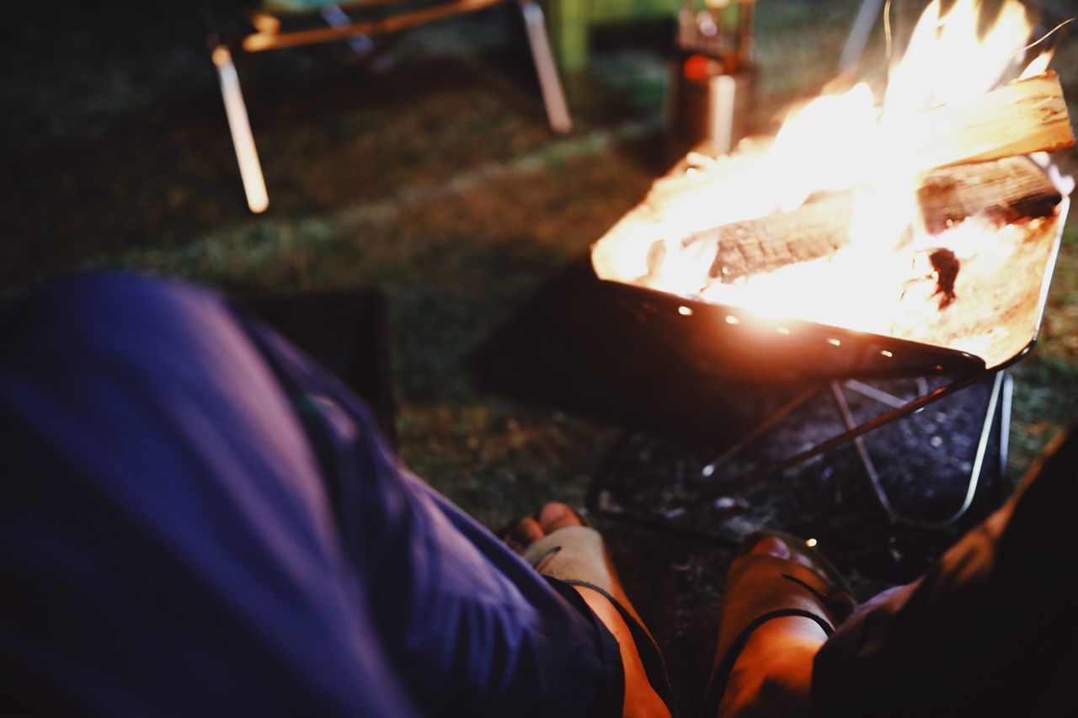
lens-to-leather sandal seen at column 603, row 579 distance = 802 mm
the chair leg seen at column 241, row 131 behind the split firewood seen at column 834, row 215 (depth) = 542 mm
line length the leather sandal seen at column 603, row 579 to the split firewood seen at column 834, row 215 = 378 mm
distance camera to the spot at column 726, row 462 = 989 mm
